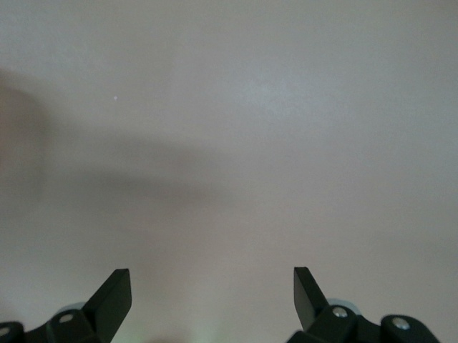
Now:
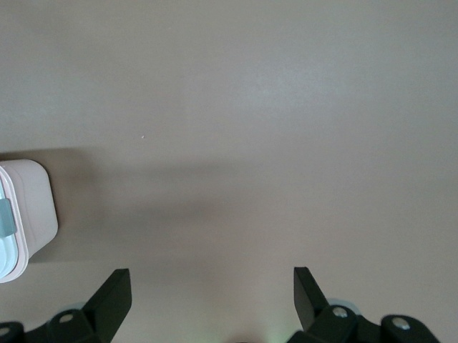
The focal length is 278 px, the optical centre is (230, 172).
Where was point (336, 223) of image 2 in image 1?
[297, 247]
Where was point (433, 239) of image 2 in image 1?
[384, 287]
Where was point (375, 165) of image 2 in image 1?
[352, 199]
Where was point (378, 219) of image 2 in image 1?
[338, 254]
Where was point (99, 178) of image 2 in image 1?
[51, 129]
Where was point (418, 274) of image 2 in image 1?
hidden
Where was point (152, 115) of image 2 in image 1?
[133, 76]
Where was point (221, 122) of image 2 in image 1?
[208, 108]
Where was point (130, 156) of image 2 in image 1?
[95, 114]
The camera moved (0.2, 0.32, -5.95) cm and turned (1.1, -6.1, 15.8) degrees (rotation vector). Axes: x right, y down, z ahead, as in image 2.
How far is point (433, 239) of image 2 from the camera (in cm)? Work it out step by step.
Same point in image 1: (384, 287)
Lens distortion: small
Corrected for the turn = (384, 287) rotated by (-1.1, 6.1, -15.8) degrees = (456, 248)
Disparity in x = 456 - 433 = 23 px
Pixels from centre = 456 - 230 = 226 px
Depth = (focal length · move right - pixels from centre · move ahead) / disparity = (278 · 0.2 - 226 · (-5.95)) / 23 = (55.6 - (-1344.7)) / 23 = 1400.3 / 23 = 60.9 cm
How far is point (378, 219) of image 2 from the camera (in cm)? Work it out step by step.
Same point in image 1: (338, 254)
Lens distortion: small
Corrected for the turn = (338, 254) rotated by (-1.1, 6.1, -15.8) degrees = (395, 226)
Disparity in x = 395 - 378 = 17 px
Pixels from centre = 395 - 230 = 165 px
Depth = (focal length · move right - pixels from centre · move ahead) / disparity = (278 · 0.2 - 165 · (-5.95)) / 17 = (55.6 - (-981.75)) / 17 = 1037.35 / 17 = 61.0 cm
